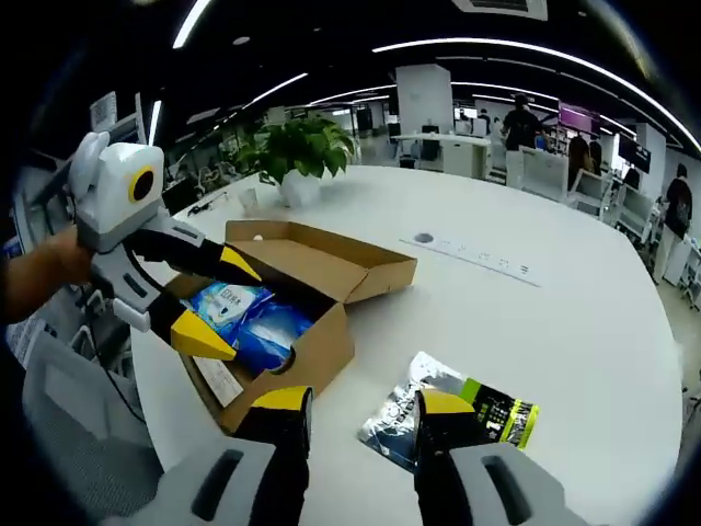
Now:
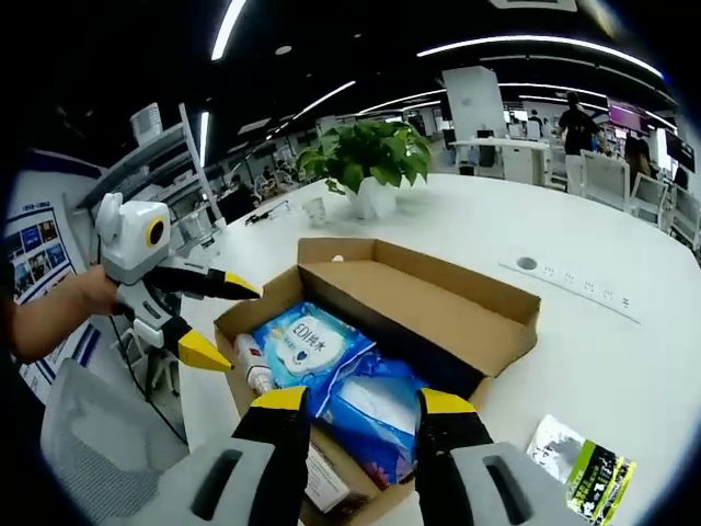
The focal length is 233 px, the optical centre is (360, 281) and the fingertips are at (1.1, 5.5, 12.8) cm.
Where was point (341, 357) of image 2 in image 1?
[249, 305]
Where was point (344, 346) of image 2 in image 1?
[254, 299]
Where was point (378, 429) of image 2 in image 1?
[266, 345]
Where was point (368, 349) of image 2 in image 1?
[269, 298]
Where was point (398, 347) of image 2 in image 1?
[291, 296]
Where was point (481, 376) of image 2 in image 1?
[334, 302]
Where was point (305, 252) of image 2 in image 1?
[231, 232]
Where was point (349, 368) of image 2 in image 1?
[256, 313]
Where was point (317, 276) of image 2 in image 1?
[239, 250]
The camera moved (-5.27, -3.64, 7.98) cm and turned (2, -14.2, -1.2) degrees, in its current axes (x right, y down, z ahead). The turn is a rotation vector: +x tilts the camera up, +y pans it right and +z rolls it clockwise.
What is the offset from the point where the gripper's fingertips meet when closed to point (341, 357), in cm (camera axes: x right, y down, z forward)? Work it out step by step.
In image 1: (249, 305)
Lens distortion: small
With the camera's turn undone = (249, 305) rotated by (-2, 14.2, 1.2) degrees = (313, 309)
Disparity in y = 309 - 357 = -48 px
Pixels from centre = 309 - 281 = 28 px
Depth = (focal length · move down - pixels from centre · move ahead) / disparity = (233 · (-3.64) - 28 · 7.98) / (-48) = (-848.12 - 223.44) / (-48) = -1071.56 / (-48) = 22.3 cm
Right of the camera ≈ -1.9 cm
Down from the camera ≈ 7.6 cm
Offset = (right, down, depth) - fingertips = (-1.9, 7.6, 22.3) - (1.1, 5.5, 12.8) = (-3.0, 2.1, 9.5) cm
Is that point where the fingertips would close? no
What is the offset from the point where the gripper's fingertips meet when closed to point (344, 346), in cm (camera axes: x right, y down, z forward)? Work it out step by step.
In image 1: (254, 299)
Lens distortion: small
With the camera's turn undone = (254, 299) rotated by (-2, 14.2, 1.2) degrees = (317, 304)
Disparity in y = 304 - 346 = -42 px
Pixels from centre = 304 - 281 = 23 px
Depth = (focal length · move down - pixels from centre · move ahead) / disparity = (233 · (-3.64) - 23 · 7.98) / (-42) = (-848.12 - 183.54) / (-42) = -1031.66 / (-42) = 24.6 cm
Right of the camera ≈ -1.8 cm
Down from the camera ≈ 7.1 cm
Offset = (right, down, depth) - fingertips = (-1.8, 7.1, 24.6) - (1.1, 5.5, 12.8) = (-2.9, 1.6, 11.8) cm
Is that point where the fingertips would close? no
